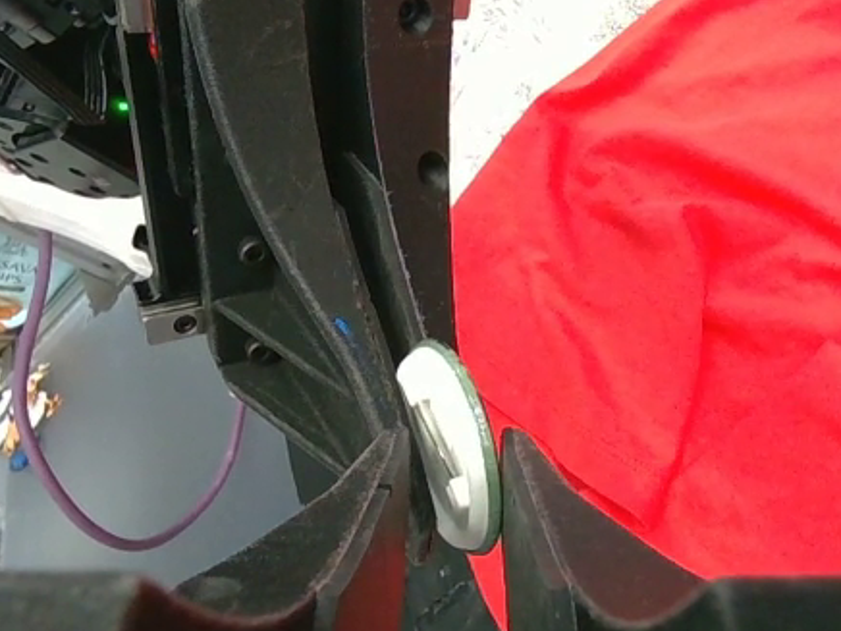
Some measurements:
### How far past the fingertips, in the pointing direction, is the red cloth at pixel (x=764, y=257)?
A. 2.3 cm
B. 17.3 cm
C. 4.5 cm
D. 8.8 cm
B

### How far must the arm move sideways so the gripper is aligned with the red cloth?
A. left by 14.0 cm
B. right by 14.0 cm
B

